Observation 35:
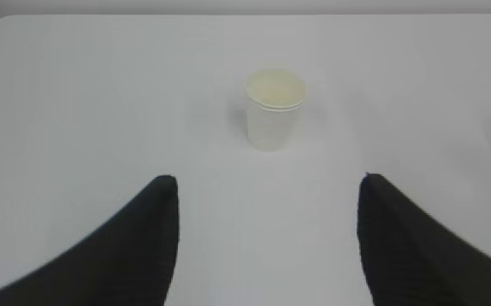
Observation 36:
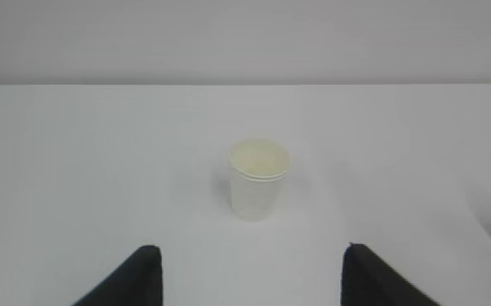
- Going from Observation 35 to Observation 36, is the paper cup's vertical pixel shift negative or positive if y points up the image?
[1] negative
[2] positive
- [1] negative
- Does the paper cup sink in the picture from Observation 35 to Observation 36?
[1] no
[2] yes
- [2] yes
